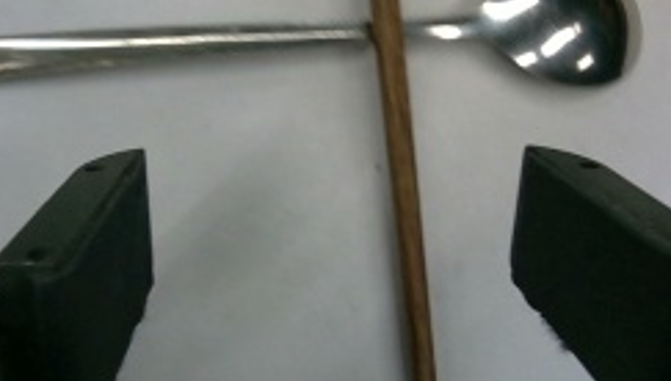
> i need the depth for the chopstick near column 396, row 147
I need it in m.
It's about 0.151 meters away.
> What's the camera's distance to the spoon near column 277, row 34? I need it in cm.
The depth is 14.9 centimeters.
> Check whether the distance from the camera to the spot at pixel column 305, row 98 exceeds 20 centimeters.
No.
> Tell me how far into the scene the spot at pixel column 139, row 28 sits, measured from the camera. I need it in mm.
About 141 millimeters.
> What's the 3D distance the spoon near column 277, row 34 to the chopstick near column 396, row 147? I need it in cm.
Around 4.1 centimeters, point to point.
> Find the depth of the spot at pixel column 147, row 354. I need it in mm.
Maybe 138 millimeters.
